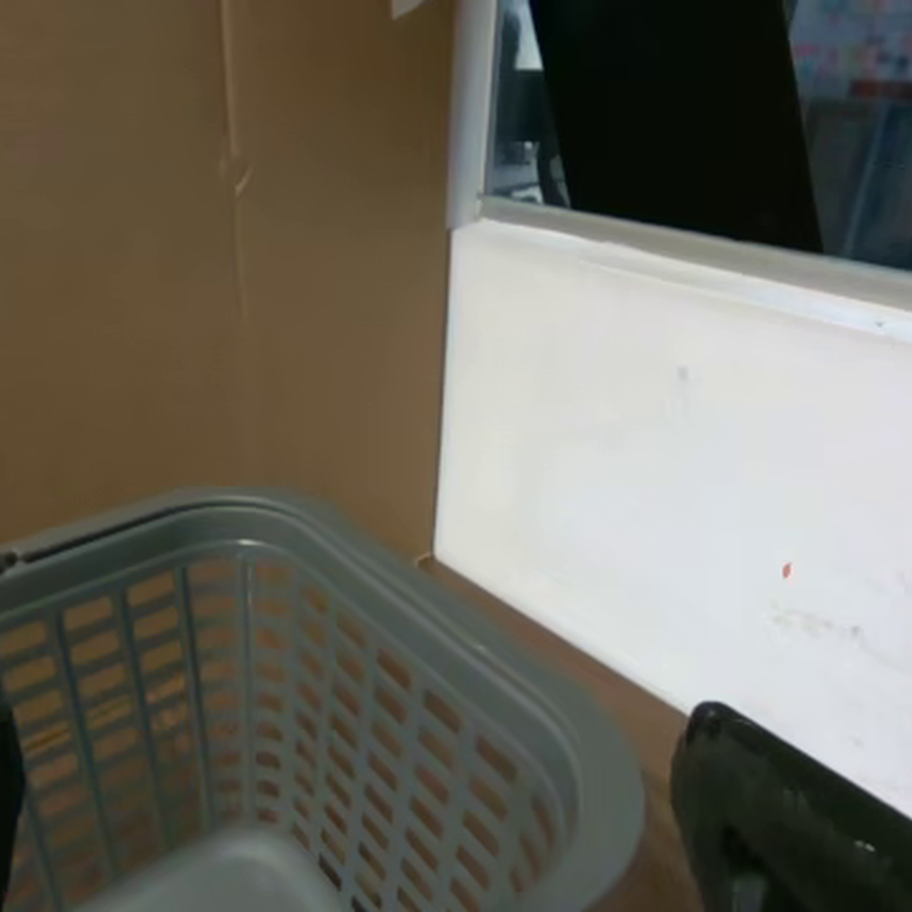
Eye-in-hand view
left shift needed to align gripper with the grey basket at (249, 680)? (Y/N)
Y

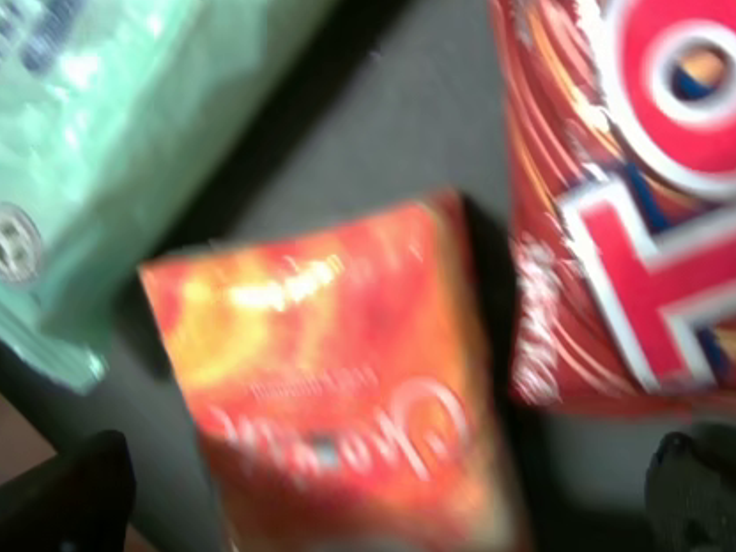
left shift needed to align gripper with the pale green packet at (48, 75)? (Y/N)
Y

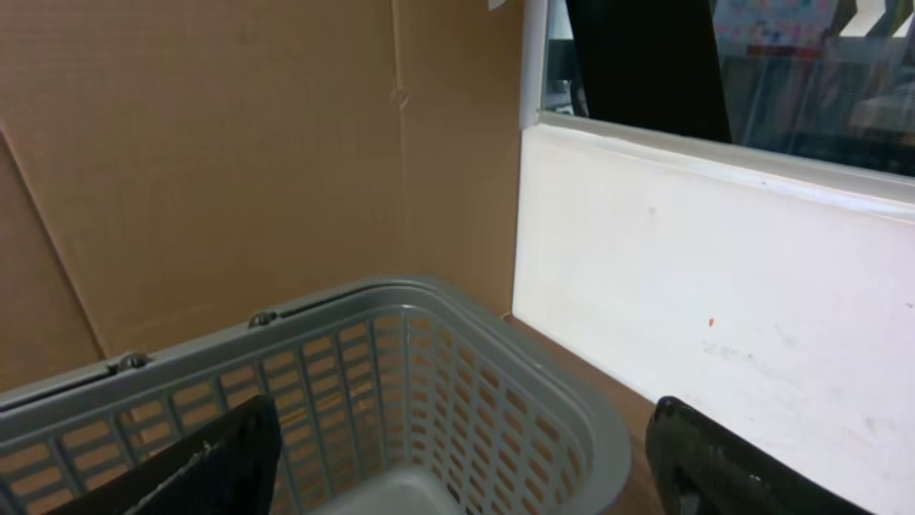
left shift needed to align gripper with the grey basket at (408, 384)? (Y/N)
Y

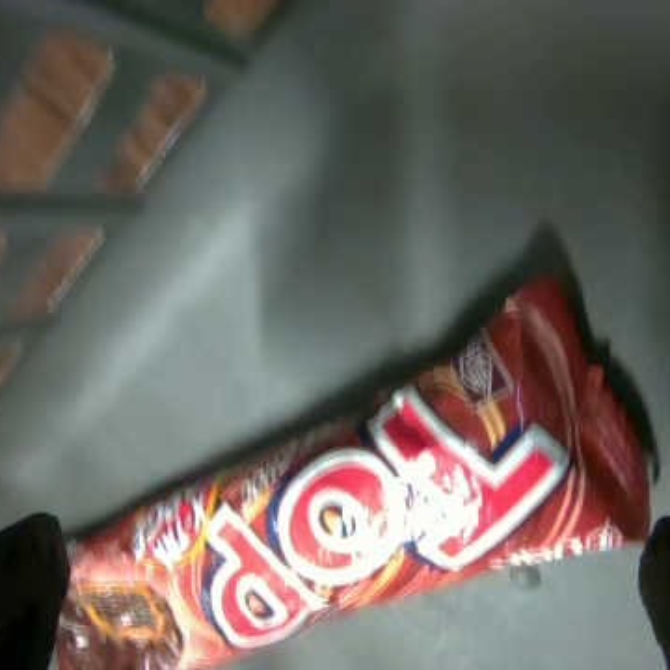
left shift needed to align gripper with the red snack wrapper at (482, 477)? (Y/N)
N

